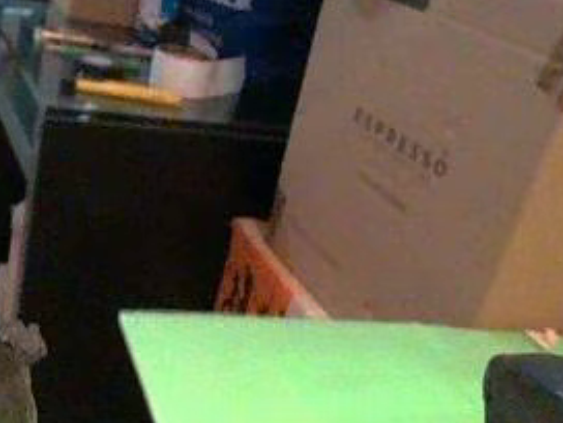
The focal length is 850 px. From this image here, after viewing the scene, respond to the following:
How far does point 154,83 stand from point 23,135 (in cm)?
16.7

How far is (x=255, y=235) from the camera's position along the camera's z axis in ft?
3.208

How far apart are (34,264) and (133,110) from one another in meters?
0.207

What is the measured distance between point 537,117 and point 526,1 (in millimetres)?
89

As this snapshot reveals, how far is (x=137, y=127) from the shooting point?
3.001ft

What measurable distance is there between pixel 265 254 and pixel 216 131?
0.148 metres

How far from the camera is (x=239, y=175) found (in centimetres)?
98.8

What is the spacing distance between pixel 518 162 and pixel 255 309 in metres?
0.387

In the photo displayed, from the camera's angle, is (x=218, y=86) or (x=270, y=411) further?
(x=218, y=86)

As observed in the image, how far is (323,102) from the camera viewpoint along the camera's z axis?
88.7 cm

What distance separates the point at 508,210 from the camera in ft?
2.163

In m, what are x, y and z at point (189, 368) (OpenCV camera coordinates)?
(-0.059, 0.099, 0.524)

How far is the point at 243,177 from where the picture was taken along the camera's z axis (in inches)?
39.02

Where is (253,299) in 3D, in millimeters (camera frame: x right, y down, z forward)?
(-33, 101, 954)

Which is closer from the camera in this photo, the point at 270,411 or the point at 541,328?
the point at 270,411

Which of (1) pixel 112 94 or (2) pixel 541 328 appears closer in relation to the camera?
(2) pixel 541 328

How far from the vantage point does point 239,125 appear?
97.7 cm

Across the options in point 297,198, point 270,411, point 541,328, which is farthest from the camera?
point 297,198

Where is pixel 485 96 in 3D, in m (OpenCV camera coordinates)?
(0.158, -0.088, 0.689)

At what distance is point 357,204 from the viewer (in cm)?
82.9

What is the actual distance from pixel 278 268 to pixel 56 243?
0.830ft

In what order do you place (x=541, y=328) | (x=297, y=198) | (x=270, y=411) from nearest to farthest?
(x=270, y=411) < (x=541, y=328) < (x=297, y=198)

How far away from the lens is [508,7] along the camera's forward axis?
67.6 centimetres
